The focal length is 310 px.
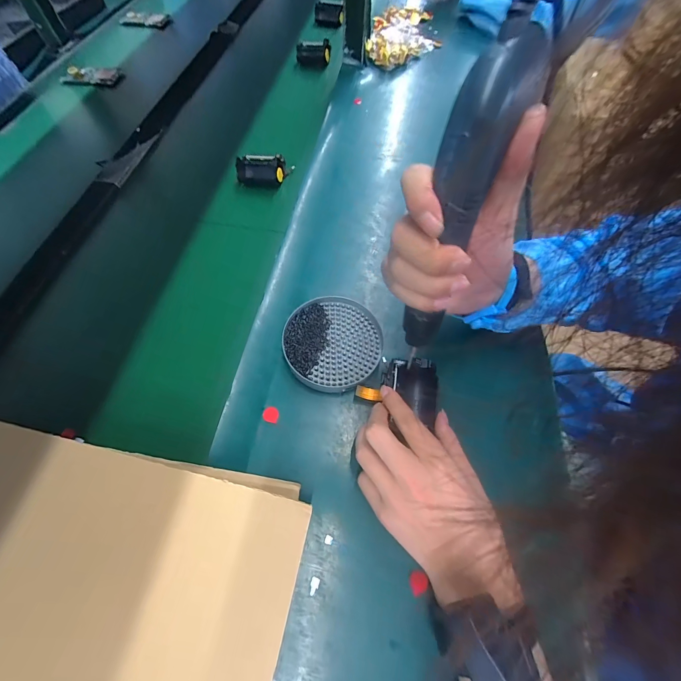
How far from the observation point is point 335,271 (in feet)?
1.398

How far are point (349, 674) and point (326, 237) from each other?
1.514 ft

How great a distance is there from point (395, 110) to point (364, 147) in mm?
129

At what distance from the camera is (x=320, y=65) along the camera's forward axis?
2.320 ft

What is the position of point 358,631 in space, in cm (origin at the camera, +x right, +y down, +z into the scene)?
(1.4, 24.3, 26.1)

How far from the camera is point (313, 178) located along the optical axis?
49.9 cm

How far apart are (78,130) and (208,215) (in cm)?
66.8

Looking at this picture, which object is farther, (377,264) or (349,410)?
(377,264)

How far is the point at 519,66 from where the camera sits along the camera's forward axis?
176 millimetres

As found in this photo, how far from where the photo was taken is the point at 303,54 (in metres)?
0.698

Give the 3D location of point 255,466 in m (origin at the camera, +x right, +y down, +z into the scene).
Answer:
(-0.085, 0.125, 0.307)

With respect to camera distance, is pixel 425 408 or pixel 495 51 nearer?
pixel 495 51

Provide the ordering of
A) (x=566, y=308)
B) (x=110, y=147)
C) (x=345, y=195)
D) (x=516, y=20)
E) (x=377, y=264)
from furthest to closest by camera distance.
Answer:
(x=110, y=147) > (x=345, y=195) > (x=377, y=264) > (x=566, y=308) > (x=516, y=20)

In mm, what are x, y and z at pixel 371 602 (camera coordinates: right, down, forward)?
(26, 224, 268)

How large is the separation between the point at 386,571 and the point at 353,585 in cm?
3.1

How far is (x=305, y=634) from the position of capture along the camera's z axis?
25.6 cm

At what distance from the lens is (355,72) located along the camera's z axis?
0.665 meters

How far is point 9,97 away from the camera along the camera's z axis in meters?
0.600

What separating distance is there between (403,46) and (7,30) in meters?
0.927

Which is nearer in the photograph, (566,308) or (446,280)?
(446,280)

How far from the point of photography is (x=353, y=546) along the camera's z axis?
0.286 m

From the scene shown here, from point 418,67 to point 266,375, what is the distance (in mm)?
769

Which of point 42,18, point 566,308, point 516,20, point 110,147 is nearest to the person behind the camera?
point 516,20
